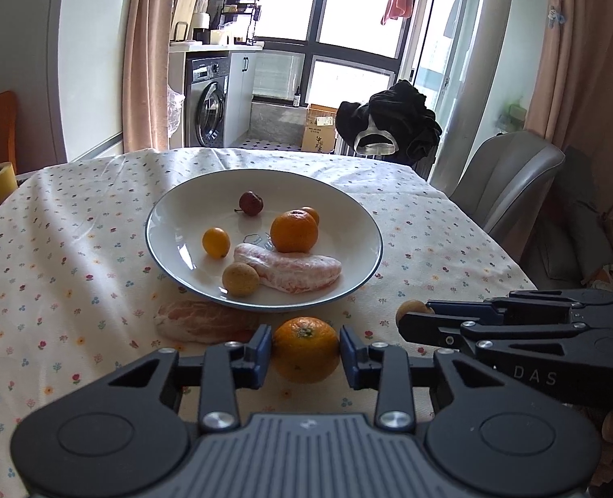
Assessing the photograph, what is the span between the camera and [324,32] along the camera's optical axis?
216.1 centimetres

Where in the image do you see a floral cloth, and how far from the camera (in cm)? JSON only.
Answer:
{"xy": [432, 249], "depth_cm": 33.2}

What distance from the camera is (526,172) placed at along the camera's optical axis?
76.5 centimetres

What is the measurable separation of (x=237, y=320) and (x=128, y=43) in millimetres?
1154

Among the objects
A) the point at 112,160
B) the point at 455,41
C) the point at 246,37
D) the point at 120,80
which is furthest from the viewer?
the point at 246,37

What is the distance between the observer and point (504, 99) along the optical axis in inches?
38.63

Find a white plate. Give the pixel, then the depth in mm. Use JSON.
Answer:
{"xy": [171, 216], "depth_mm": 256}

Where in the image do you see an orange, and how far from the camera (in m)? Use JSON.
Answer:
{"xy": [305, 350], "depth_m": 0.128}

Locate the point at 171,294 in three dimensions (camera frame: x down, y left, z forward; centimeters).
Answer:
(3.5, 10.5, 21.8)

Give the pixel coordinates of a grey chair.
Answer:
(509, 179)

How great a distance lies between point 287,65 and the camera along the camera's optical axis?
2.408 meters

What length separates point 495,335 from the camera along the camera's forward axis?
12.0 cm

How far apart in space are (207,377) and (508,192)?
105.3cm

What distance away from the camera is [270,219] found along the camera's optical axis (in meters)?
0.314

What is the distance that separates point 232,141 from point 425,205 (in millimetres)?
2196

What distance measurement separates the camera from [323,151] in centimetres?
240.6

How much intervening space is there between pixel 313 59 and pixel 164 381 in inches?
112.34

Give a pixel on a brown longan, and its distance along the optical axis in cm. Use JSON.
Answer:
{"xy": [410, 308], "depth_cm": 18.2}

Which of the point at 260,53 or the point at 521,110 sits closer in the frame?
the point at 521,110

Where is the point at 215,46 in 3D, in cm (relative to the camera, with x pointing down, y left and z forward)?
(-119.2, 53.2, 141.5)

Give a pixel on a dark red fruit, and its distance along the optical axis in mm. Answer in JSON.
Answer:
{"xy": [251, 202], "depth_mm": 303}

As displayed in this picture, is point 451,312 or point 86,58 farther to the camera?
point 86,58

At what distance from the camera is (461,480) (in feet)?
0.124
